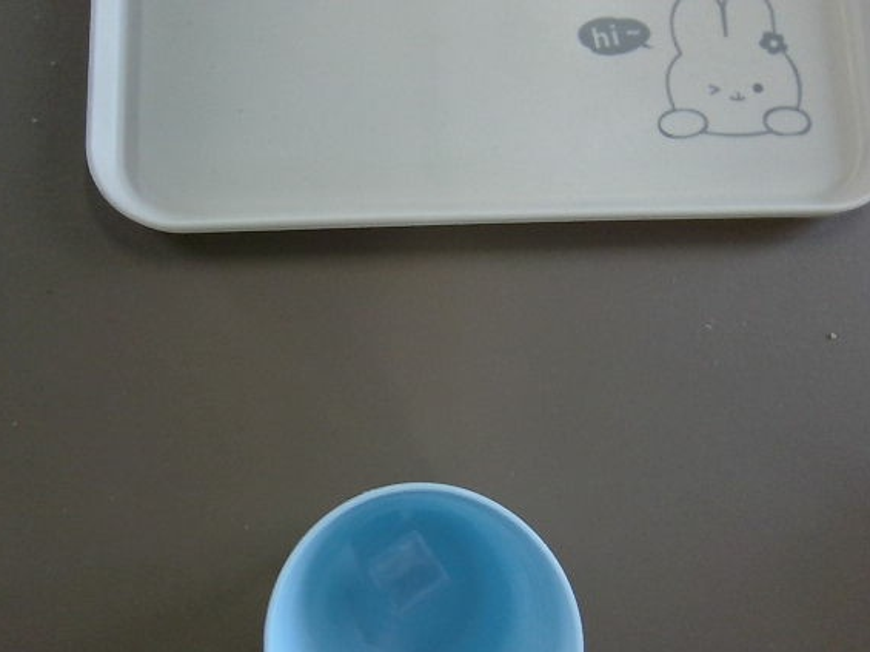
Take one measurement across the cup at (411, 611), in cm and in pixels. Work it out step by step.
Actual size ≈ 7.6 cm
Edges: (267, 611), (579, 611)
Size in pixels = 579 − 267 = 312 px
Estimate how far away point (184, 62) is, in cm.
28.0
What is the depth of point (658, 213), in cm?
26.4
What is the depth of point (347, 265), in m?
0.270
